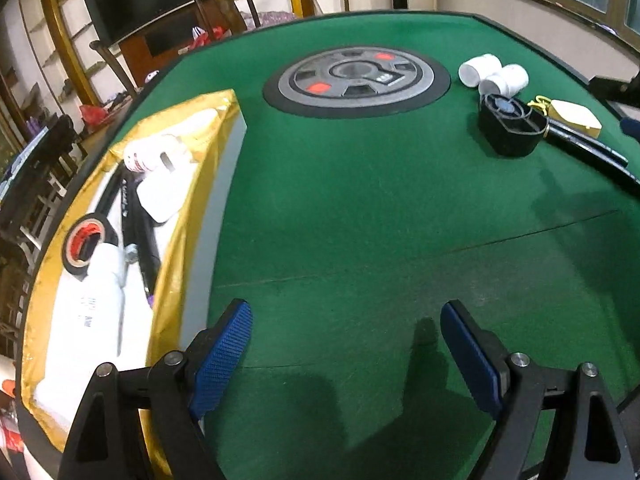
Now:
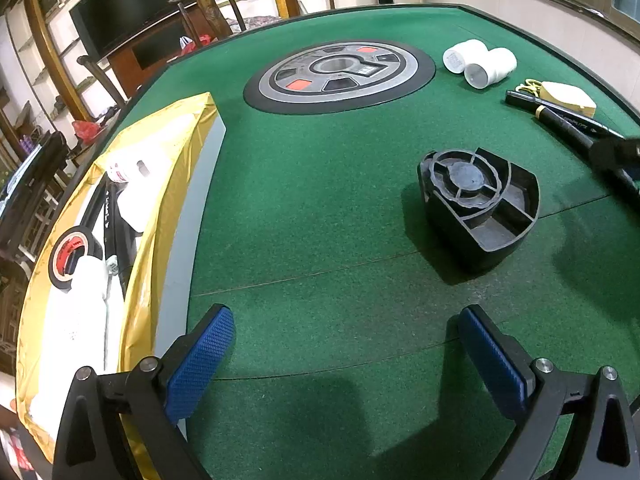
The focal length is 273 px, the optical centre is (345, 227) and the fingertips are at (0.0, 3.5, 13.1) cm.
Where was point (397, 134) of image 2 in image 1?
[412, 144]
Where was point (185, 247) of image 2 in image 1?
[209, 239]
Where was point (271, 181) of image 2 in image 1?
[291, 181]
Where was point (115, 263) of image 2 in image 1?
[134, 252]
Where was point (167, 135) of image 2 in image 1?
[190, 129]
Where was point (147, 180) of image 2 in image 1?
[171, 172]
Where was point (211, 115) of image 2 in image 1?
[235, 112]
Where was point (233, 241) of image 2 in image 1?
[255, 236]
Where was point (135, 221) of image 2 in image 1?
[156, 211]
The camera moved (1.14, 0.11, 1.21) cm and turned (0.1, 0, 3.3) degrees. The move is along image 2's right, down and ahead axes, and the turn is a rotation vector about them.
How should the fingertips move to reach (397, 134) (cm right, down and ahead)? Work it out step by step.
In image 1: (412, 144)
Lens distortion: too large to triangulate
Depth by eye: about 19.3 cm
Right of the camera: about 3.8 cm
Down from the camera: about -7.0 cm
From the fingertips = (right, down, depth) - fingertips = (3.8, -7.0, 19.3) - (0.0, 3.5, 13.1) = (3.8, -10.5, 6.2) cm
If I closed now, would that point be between the fingertips? no
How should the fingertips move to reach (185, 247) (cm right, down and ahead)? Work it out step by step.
In image 1: (209, 239)
Lens distortion: too large to triangulate
Depth by eye: about 13.8 cm
Right of the camera: about -9.3 cm
Down from the camera: about 1.1 cm
From the fingertips = (right, down, depth) - fingertips = (-9.3, 1.1, 13.8) - (0.0, 3.5, 13.1) = (-9.3, -2.4, 0.7) cm
If I closed now, would that point be between the fingertips? no
